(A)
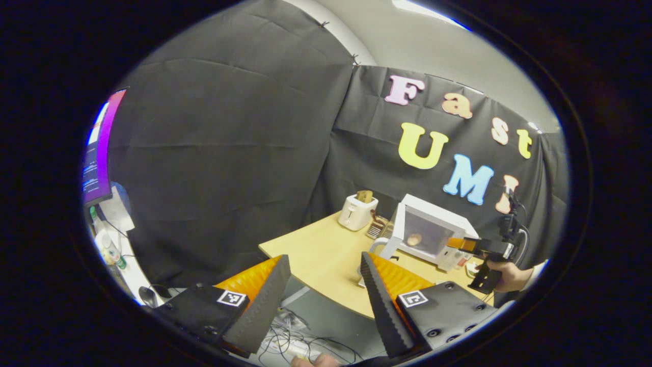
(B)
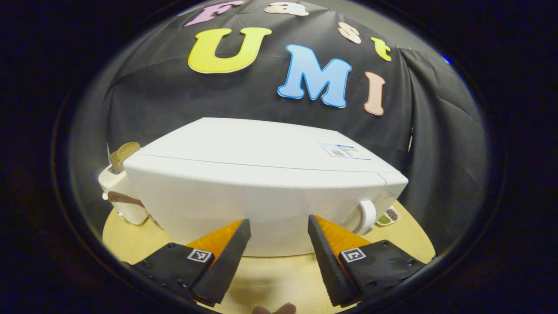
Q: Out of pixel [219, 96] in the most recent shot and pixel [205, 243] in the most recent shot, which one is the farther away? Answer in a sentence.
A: Of pixel [219, 96] in the most recent shot and pixel [205, 243] in the most recent shot, the camera is farther from pixel [219, 96] in the most recent shot.
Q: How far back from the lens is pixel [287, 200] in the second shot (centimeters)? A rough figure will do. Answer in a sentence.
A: From the lens, pixel [287, 200] in the second shot is about 13cm away.
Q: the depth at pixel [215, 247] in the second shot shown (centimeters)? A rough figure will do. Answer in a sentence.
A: The camera is separated from pixel [215, 247] in the second shot shown by 8cm.
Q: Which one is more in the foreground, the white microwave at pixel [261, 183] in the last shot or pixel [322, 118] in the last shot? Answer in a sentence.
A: The nearer to the camera, of the white microwave at pixel [261, 183] in the last shot and pixel [322, 118] in the last shot, is the white microwave at pixel [261, 183] in the last shot.
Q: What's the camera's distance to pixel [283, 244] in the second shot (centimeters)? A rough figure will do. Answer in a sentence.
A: The estimated depth of pixel [283, 244] in the second shot from the camera is 19cm.
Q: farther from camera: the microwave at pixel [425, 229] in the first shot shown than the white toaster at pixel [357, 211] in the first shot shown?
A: No
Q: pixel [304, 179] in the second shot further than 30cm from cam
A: No
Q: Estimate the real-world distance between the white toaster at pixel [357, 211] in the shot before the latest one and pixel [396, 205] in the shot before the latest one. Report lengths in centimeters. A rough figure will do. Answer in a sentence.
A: Going straight from the white toaster at pixel [357, 211] in the shot before the latest one to pixel [396, 205] in the shot before the latest one covers 45cm.
